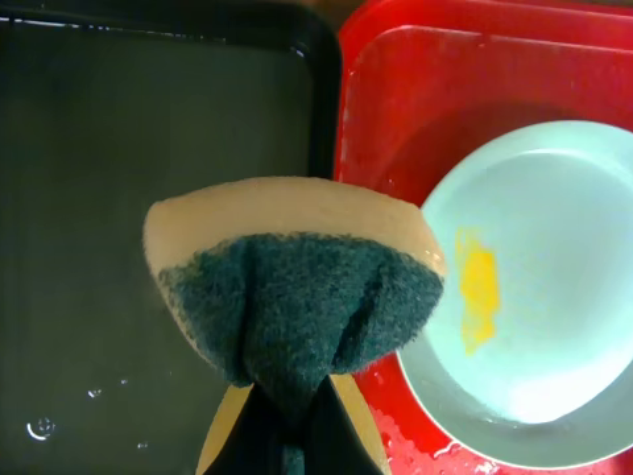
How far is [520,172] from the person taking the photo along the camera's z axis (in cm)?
24.2

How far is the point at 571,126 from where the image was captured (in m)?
0.226

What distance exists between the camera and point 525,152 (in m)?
0.238

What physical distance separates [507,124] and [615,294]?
0.395 feet

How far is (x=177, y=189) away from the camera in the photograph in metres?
0.219

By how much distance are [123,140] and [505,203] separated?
0.209 meters

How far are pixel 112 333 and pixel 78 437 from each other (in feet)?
0.198

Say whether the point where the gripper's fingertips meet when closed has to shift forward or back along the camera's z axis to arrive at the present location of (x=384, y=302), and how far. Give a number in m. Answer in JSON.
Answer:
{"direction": "back", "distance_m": 0.019}

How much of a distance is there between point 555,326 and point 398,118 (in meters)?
0.152

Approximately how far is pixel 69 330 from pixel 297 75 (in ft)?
0.587

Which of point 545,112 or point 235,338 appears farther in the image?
point 545,112

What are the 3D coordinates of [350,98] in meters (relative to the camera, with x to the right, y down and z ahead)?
(0.018, -0.074, 0.230)

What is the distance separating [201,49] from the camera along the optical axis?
0.216 m

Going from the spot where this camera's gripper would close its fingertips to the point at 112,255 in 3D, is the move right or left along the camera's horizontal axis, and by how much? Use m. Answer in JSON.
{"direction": "left", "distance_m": 0.101}

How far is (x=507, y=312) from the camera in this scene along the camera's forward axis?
0.250m

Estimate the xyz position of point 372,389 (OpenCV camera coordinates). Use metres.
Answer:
(0.031, 0.086, 0.244)

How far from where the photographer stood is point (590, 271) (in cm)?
25.5

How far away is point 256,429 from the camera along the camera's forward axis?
0.066m

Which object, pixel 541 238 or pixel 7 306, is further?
pixel 541 238

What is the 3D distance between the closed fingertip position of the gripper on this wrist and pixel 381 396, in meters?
0.165

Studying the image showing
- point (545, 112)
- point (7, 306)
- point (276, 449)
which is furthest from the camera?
point (545, 112)

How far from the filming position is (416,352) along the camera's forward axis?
235mm

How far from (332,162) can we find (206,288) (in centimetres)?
13.7

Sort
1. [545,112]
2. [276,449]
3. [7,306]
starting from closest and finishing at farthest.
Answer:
[276,449]
[7,306]
[545,112]

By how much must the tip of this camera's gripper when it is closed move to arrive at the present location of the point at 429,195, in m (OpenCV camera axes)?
(0.063, -0.055, 0.127)

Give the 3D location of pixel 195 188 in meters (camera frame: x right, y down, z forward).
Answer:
(-0.063, -0.026, 0.221)
